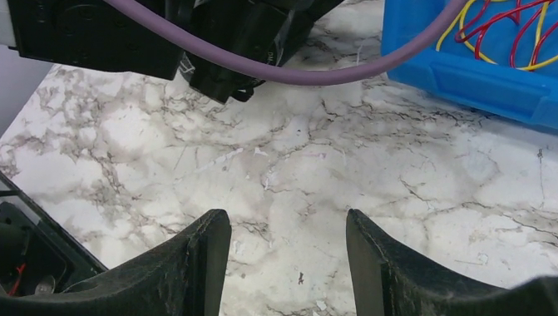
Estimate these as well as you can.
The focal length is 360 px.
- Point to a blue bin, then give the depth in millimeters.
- (519,95), 215mm
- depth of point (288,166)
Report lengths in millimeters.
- ~330mm.
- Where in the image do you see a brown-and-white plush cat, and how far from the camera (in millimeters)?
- No brown-and-white plush cat in view, so I can't say.
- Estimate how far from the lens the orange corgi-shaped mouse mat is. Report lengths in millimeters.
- No orange corgi-shaped mouse mat in view, so I can't say.
